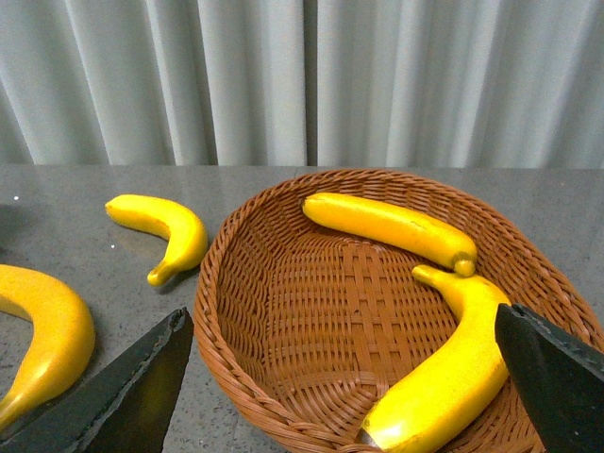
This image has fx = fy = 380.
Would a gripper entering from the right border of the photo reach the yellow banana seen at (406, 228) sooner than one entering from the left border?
yes
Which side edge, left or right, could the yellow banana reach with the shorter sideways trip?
right
